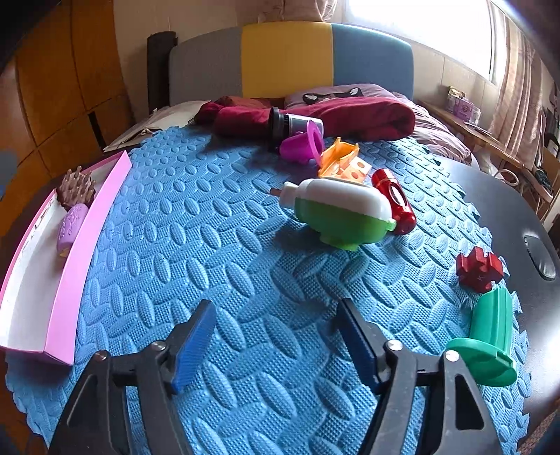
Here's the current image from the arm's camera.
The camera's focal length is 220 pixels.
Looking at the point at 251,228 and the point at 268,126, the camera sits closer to the point at 251,228.
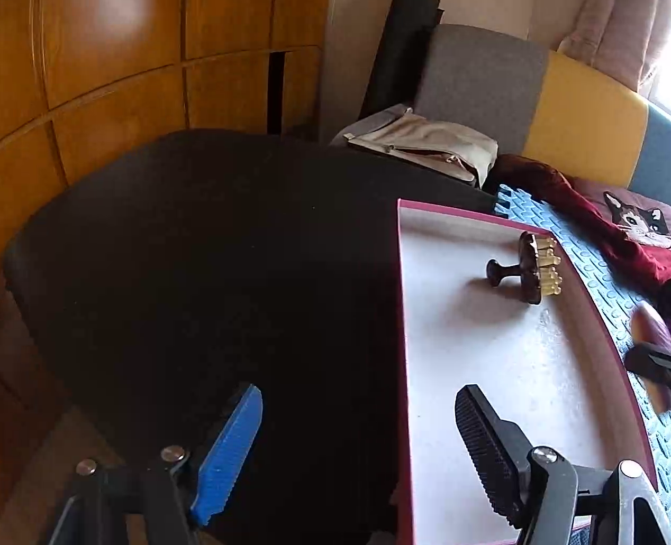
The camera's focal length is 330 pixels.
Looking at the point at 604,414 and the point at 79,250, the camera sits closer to the point at 604,414.
